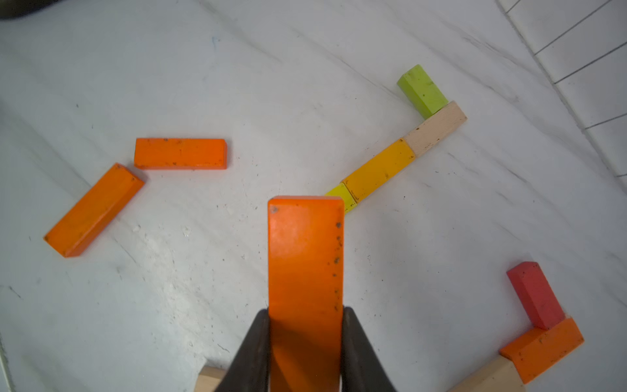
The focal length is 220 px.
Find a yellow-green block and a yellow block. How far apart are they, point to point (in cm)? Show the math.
Yellow-green block: at (416, 85), depth ~ 27.2 cm
Yellow block: at (390, 161), depth ~ 25.0 cm
Difference across the image ~ 10.0 cm
Depth difference = 27.2 - 25.0 = 2.2 cm
Straight-line distance = sqrt(difference across the image**2 + depth difference**2) = sqrt(10.0**2 + 2.2**2) = 10.2 cm
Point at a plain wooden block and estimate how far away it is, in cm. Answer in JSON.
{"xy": [497, 377], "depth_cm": 22.4}
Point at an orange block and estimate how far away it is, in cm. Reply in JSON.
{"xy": [103, 202], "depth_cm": 21.1}
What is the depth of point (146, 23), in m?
0.264
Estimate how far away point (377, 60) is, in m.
0.290
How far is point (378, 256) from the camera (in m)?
0.245
